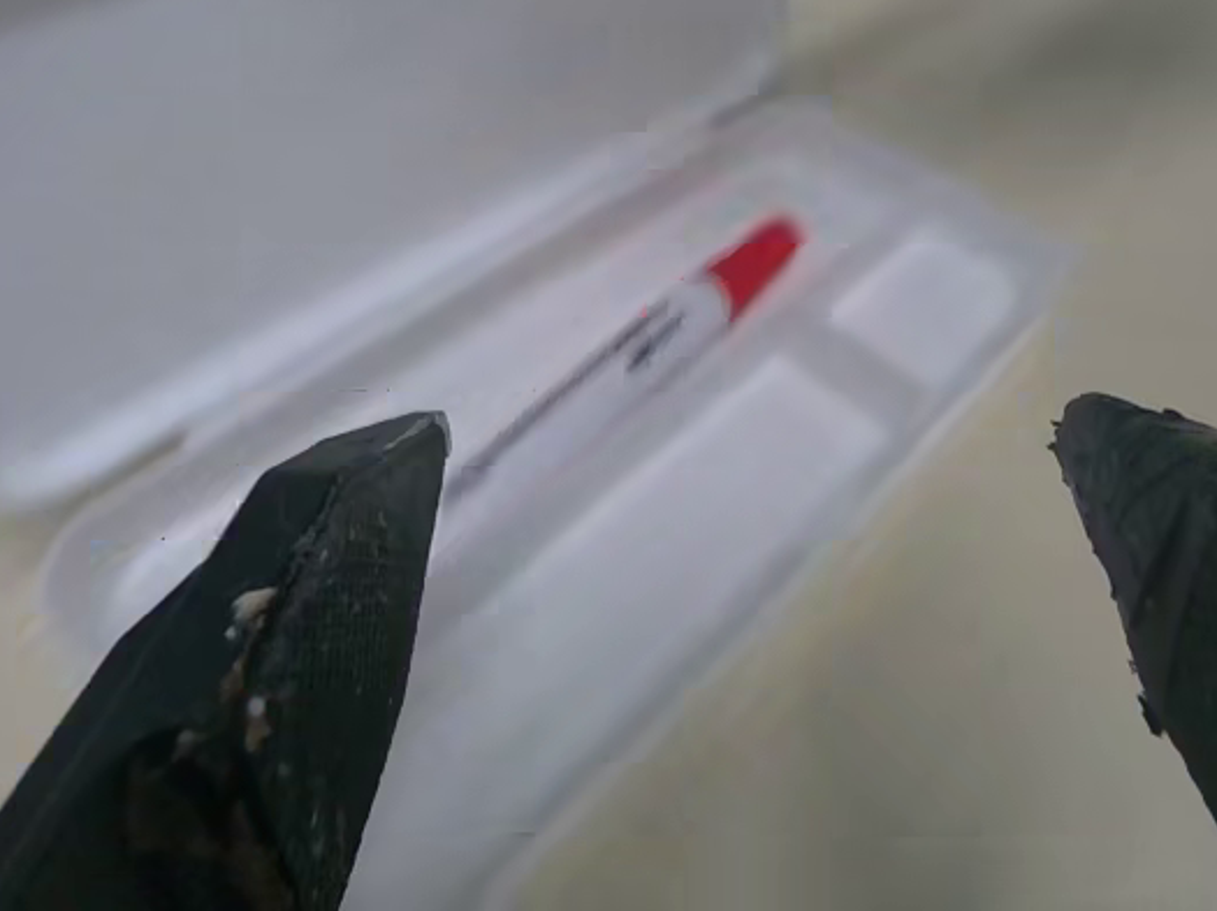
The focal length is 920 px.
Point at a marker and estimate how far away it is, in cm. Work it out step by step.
Position in the image: (696, 314)
Edges: (589, 360), (629, 408)
Size in the image = sqrt((629 - 589)^2 + (408 - 360)^2) = 62 px
Actual size ≈ 1.4 cm
Distance from the camera = focal length * actual size / size in the image = 920 * 1.4 / 62 = 20.8 cm
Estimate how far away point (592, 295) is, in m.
0.209
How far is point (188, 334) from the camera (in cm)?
15.9
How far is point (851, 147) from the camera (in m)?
0.256
